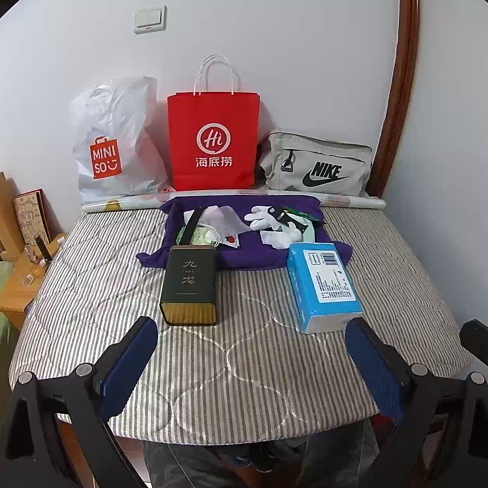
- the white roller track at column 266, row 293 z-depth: can't see any white roller track
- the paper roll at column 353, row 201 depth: 657 mm
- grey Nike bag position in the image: column 314, row 166
